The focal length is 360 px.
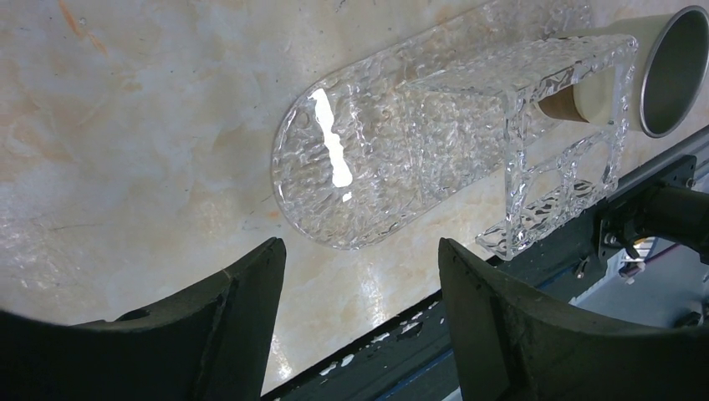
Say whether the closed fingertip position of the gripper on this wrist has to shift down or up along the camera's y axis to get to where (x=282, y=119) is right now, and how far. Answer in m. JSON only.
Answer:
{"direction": "up", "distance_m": 0.065}

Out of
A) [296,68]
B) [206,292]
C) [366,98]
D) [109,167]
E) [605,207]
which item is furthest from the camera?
[605,207]

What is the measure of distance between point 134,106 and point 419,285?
232mm

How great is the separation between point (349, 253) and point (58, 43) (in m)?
0.188

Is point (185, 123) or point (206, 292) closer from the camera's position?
point (206, 292)

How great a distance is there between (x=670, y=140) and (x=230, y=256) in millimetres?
518

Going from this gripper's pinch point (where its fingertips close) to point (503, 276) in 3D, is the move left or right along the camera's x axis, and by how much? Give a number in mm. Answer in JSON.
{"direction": "right", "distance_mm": 41}

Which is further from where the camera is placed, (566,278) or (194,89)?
(566,278)

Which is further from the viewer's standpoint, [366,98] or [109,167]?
[366,98]

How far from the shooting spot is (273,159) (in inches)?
8.13

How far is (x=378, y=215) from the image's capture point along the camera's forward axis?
25.3 centimetres

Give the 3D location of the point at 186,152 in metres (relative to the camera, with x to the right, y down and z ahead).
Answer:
(-0.089, -0.025, 0.184)

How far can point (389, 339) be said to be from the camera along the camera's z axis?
0.299 meters

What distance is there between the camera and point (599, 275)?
439 millimetres

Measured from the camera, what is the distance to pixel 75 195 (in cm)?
16.7

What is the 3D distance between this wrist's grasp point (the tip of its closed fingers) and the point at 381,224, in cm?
10.9

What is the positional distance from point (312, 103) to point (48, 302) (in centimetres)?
16.7

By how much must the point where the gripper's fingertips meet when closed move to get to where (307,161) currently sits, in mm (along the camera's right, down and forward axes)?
(-32, -43, 67)

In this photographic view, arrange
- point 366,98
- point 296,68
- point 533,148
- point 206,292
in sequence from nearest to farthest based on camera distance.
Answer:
1. point 206,292
2. point 296,68
3. point 366,98
4. point 533,148

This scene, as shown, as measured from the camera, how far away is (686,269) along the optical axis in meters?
0.590

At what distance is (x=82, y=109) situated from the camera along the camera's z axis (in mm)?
158

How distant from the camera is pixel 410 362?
1.047 ft

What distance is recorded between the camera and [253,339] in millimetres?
106

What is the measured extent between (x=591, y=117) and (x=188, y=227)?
0.275m

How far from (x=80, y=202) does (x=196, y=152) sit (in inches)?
2.24

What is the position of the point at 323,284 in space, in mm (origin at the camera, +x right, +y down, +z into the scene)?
(-26, 58, 251)

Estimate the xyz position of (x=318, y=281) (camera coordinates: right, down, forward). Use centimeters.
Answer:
(-2.8, 5.6, 24.8)
